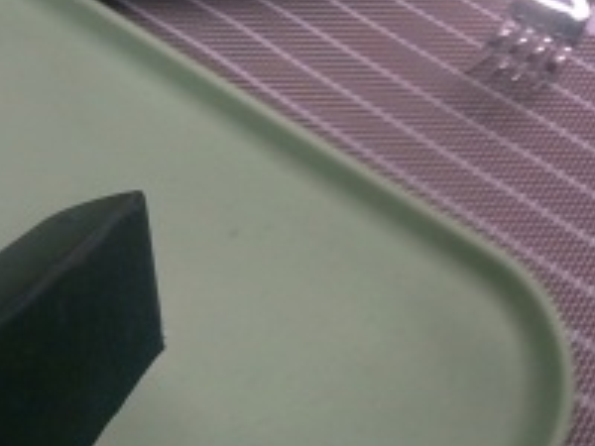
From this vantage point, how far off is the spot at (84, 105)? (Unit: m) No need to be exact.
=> 0.20 m
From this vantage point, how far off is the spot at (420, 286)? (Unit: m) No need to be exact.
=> 0.16 m
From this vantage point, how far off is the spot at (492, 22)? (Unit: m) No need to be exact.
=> 0.19 m
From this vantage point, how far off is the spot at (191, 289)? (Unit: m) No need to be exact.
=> 0.17 m
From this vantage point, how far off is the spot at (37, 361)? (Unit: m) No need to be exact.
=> 0.07 m
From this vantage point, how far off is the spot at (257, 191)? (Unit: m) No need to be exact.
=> 0.18 m
